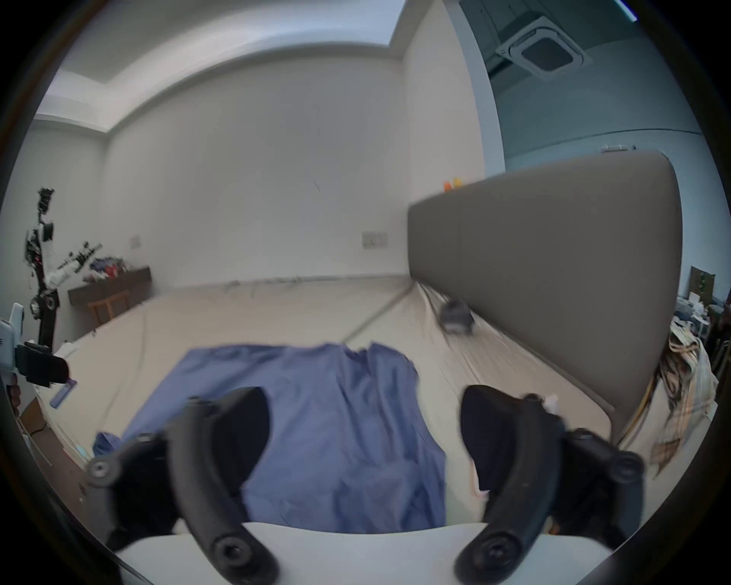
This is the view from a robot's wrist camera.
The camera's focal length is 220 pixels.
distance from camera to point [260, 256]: 1.446 m
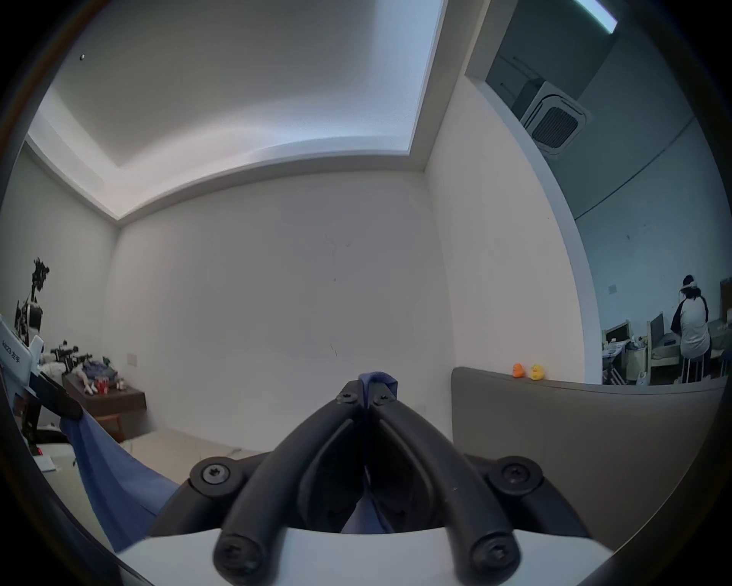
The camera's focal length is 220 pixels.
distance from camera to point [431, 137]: 1.118 m
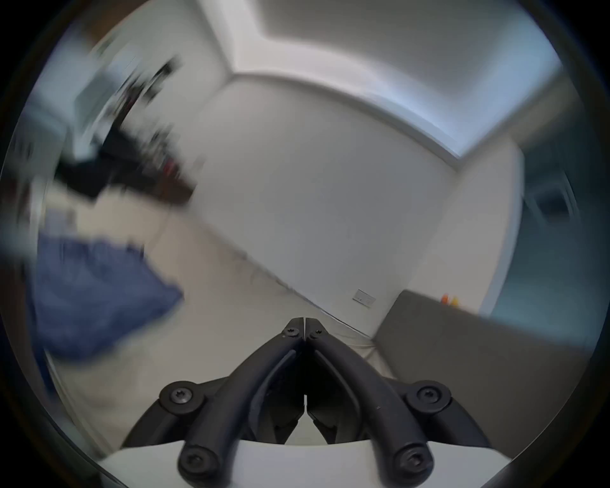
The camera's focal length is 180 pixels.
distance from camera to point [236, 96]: 1.532 m
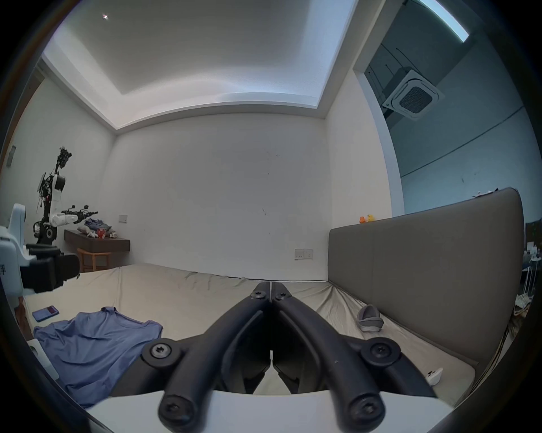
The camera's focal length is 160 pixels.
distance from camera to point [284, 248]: 1.512 m
